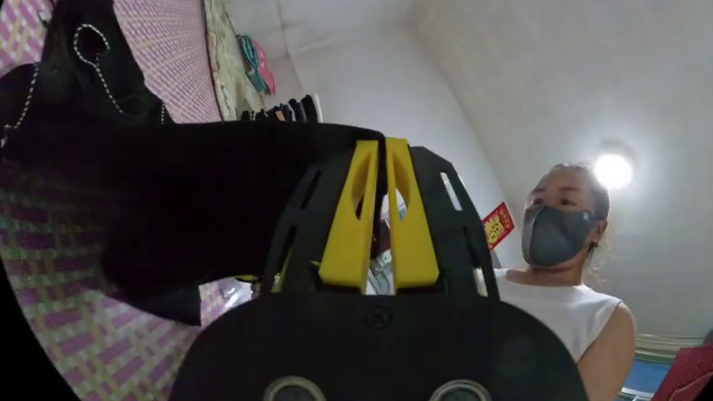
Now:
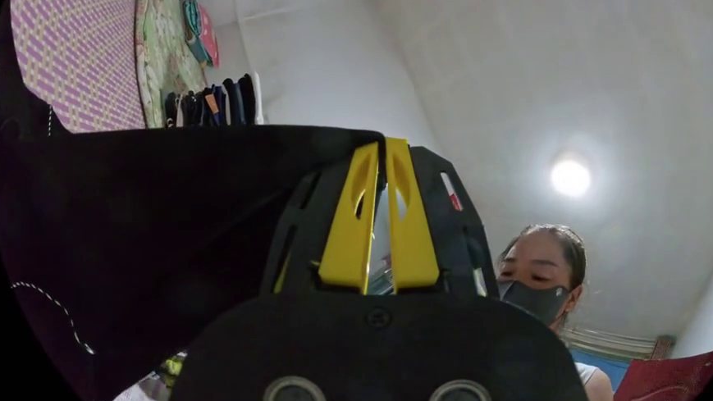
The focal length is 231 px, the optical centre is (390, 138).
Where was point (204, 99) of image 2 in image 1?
[275, 115]
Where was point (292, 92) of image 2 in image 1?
[344, 113]
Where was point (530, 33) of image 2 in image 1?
[556, 32]
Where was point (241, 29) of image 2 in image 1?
[292, 60]
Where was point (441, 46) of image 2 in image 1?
[477, 57]
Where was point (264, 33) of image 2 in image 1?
[313, 62]
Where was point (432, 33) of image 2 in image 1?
[467, 46]
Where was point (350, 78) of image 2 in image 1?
[396, 96]
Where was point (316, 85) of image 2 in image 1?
[365, 105]
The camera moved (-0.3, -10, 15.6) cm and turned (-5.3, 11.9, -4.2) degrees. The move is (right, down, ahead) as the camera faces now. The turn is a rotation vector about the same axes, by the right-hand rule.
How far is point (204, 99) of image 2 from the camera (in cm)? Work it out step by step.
Match in image 1: (275, 115)
Lens distortion: too large to triangulate
Depth by eye ≈ 90.0 cm
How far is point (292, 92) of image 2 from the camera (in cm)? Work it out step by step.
Match in image 1: (344, 113)
Lens distortion: small
With the camera's turn undone = (344, 113) rotated by (5.3, -11.9, 4.2) degrees = (293, 83)
Parallax in y = 83 − 92 = -9 px, too small to triangulate
Depth by eye ≈ 229.9 cm
